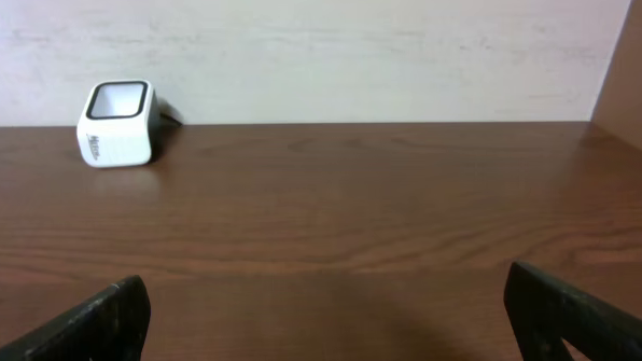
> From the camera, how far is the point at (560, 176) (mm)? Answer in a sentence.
The camera sees the point at (560, 176) at a depth of 480 millimeters.
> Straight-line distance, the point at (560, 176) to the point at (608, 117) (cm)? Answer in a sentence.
From the point at (560, 176) to the point at (608, 117) it is 24.2 centimeters.
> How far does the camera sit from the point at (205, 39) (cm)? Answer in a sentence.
In this image, the depth of the point at (205, 39) is roughly 53.1 centimeters.
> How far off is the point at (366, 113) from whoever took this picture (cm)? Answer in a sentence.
The distance from the camera to the point at (366, 113) is 61.4 centimeters.
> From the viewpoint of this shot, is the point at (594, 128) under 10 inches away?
No
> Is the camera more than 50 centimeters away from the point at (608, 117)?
Yes
